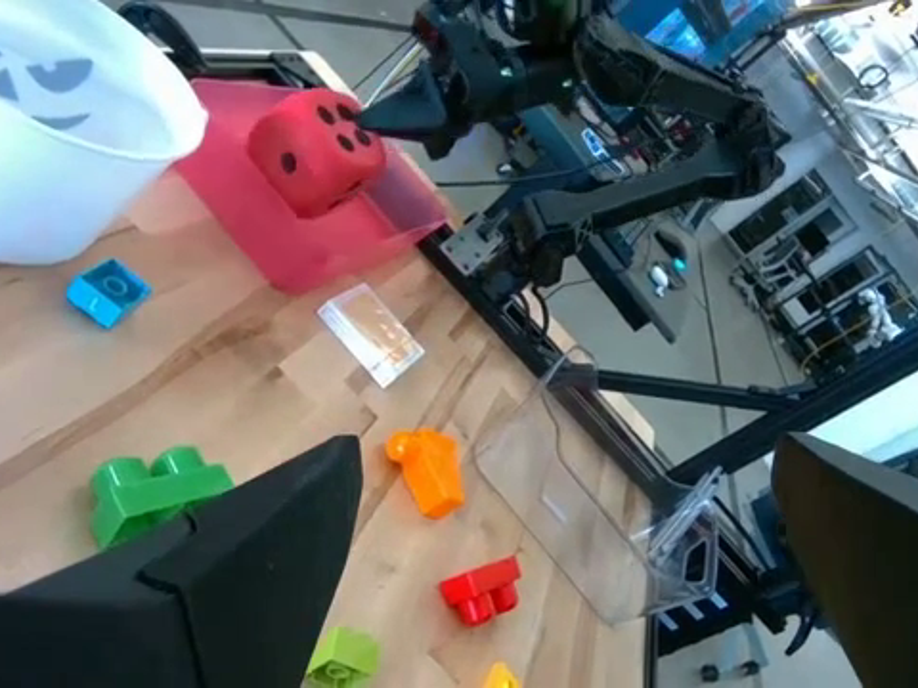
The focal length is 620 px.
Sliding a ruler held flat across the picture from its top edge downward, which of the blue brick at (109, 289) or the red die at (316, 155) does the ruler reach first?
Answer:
The red die
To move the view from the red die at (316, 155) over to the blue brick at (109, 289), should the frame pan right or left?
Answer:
Left
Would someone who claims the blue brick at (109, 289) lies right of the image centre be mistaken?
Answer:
Yes
